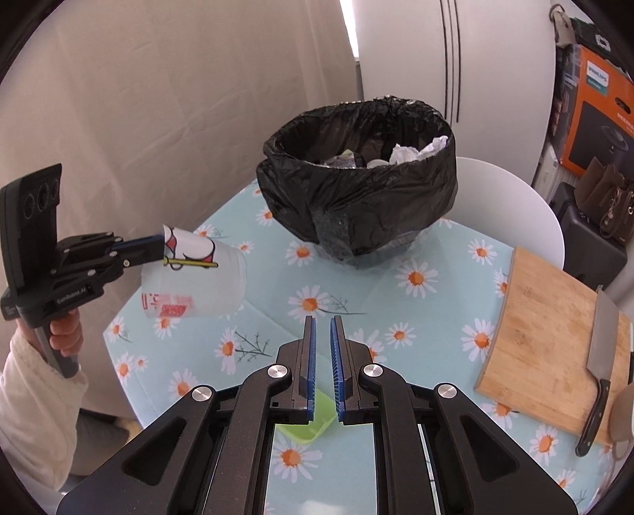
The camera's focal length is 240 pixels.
Point (x=425, y=372) lies at roughly 9.9 inches from the camera.
The range from the camera to point (x=400, y=258) is 14.2 inches.
Looking through the camera, point (x=313, y=190) is about 9.1 inches away.
The distance between the lens and point (x=142, y=141) is 18.3 inches.
From the lens, point (x=156, y=378) is about 11.8 inches away.
The distance separating point (x=234, y=103) and point (x=400, y=258) is roughly 27.3 inches.
In this photo, of point (x=277, y=462) and point (x=234, y=103), the more distant one is point (x=234, y=103).
